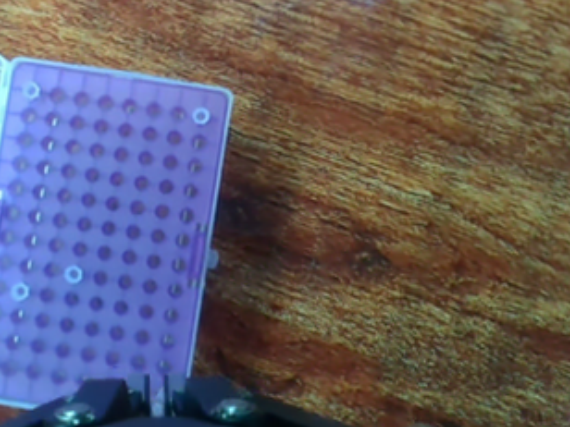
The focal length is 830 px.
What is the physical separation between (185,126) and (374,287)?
0.11 meters

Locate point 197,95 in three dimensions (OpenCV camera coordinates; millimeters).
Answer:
(-31, -42, 297)

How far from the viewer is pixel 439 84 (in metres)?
0.35

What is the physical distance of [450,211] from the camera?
0.35 m

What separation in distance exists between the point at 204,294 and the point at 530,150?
0.472 feet

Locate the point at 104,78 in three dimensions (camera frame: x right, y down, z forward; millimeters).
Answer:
(-65, -49, 294)

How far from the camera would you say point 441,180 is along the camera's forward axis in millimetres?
351

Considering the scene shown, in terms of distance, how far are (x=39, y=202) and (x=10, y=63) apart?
52 mm

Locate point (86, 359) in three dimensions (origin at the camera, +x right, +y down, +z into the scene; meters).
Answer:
(-0.069, 0.051, 0.290)

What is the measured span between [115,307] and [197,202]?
0.05 metres

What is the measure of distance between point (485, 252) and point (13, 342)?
0.617 ft

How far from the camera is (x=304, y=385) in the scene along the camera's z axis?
343 millimetres

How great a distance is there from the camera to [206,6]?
344 mm

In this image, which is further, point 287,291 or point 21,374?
point 287,291

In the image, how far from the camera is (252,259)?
0.34 m

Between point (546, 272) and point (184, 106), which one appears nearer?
point (184, 106)

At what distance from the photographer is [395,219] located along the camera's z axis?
349 millimetres

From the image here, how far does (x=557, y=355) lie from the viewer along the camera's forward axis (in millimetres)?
353

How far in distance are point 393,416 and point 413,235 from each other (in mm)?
72

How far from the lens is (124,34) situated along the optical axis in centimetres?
34.1

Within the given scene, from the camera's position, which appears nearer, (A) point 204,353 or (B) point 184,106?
(B) point 184,106
